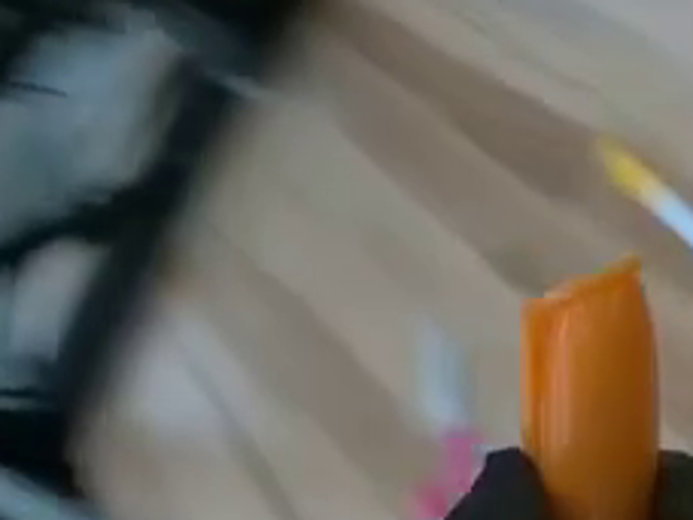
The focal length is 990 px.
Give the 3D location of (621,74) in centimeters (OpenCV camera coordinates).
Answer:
(12.5, -8.4, 43.8)

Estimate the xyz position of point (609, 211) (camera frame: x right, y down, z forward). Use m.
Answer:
(0.117, -0.022, 0.427)

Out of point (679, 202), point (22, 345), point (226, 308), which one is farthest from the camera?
point (22, 345)

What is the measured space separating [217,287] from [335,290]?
0.12m

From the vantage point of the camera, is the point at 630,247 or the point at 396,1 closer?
the point at 630,247

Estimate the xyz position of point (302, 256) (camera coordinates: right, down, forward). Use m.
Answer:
(-0.024, -0.001, 0.590)

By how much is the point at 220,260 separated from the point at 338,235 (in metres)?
0.12

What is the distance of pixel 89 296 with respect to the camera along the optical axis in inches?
28.68

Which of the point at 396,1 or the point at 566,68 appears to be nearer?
the point at 566,68

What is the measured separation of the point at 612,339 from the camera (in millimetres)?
91

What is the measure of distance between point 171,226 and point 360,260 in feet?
0.68

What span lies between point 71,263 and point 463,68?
1.218 ft

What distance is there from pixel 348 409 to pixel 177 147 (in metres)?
0.25

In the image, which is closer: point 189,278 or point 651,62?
point 651,62

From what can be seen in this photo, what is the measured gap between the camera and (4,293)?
710 millimetres

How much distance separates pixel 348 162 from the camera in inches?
22.65

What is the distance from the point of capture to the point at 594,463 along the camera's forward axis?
0.09 metres

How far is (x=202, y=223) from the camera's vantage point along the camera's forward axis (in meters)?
0.68

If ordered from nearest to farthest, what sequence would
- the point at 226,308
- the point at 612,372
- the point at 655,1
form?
the point at 612,372 → the point at 655,1 → the point at 226,308

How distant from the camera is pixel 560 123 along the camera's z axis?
460 mm

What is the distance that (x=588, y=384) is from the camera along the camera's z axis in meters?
0.09

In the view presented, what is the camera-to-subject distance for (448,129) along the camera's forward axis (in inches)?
20.41

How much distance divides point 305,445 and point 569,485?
0.47 meters
